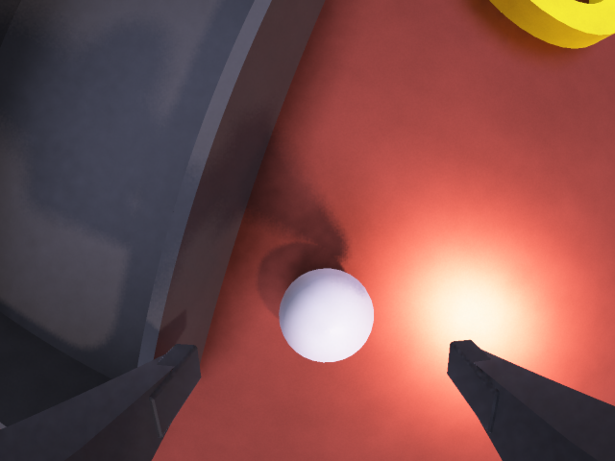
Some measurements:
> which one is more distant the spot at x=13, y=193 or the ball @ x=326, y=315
spot at x=13, y=193
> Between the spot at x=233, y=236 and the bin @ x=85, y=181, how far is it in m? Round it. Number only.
0.09
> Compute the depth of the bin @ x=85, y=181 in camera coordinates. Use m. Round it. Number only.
0.17
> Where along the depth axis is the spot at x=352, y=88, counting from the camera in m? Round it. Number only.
0.16
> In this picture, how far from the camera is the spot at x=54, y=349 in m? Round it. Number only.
0.18
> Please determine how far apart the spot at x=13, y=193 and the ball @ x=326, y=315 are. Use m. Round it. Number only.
0.19
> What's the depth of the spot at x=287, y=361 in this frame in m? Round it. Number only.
0.17
